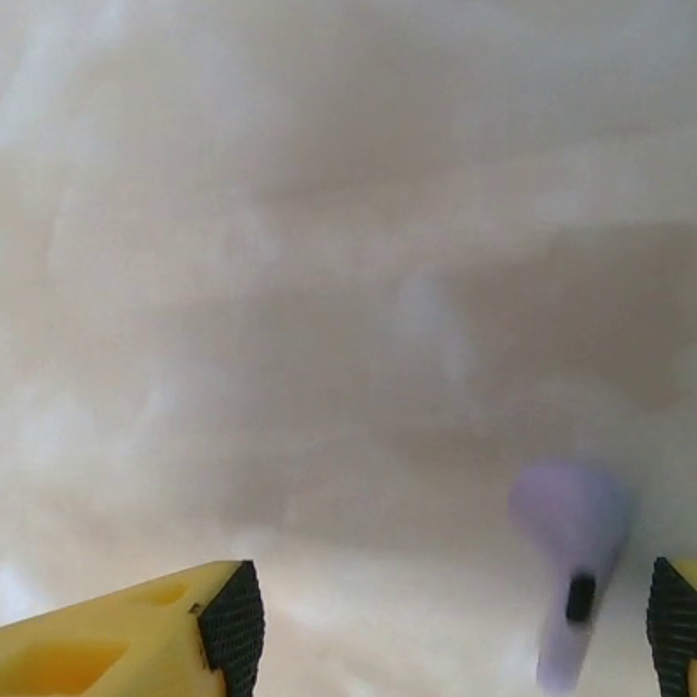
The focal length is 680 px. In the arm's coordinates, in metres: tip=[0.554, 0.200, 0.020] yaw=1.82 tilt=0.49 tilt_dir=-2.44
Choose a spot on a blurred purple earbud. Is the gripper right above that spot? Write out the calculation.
Blurred purple earbud: pixel (571, 547)
Going straight down, the gripper lands at: (466, 577)
Offset right in the picture ≈ 0.015 m
Offset up in the picture ≈ 0.006 m
Picture right, in the arm's axes = (cos(yaw), sin(yaw)) = (cos(1.82), sin(1.82)) = (-0.247, 0.969)
Picture up, in the arm's axes = (-sin(yaw), cos(yaw)) = (-0.969, -0.247)
Move = offset right × picture right + offset up × picture up = 0.015 × (-0.247, 0.969) + 0.006 × (-0.969, -0.247) = (-0.010, 0.013) m
Target = tip + move = (0.554, 0.200) + (-0.010, 0.013) = (0.544, 0.213) m
Distance to move = √((-0.010)² + 0.013²) = 0.016 m
Lined up (within 0.02 m)? 0.016 < 0.02, so yes
